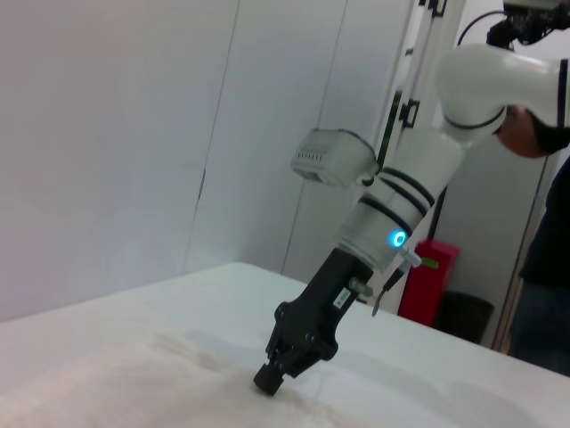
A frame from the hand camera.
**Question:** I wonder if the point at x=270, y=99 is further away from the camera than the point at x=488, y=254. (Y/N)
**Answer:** N.

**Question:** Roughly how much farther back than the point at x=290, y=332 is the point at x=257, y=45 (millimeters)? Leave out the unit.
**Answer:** 320

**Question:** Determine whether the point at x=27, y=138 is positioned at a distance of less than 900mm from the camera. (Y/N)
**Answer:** Y.

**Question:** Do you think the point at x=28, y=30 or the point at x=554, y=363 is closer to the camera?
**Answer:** point at x=28, y=30

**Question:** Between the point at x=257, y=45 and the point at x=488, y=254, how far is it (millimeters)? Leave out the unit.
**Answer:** 2431

